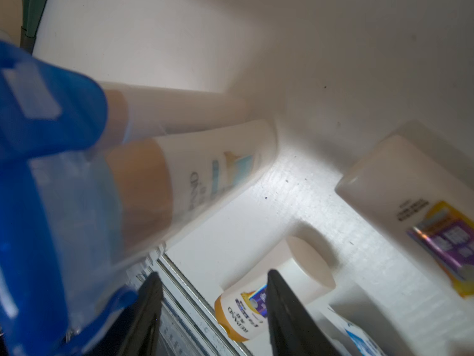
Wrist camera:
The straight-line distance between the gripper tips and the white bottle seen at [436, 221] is 103 millimeters.
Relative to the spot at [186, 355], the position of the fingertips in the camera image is higher.
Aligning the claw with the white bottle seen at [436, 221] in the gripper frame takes 99 millimeters right and 25 millimeters up.
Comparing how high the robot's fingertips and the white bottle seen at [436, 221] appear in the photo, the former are lower.
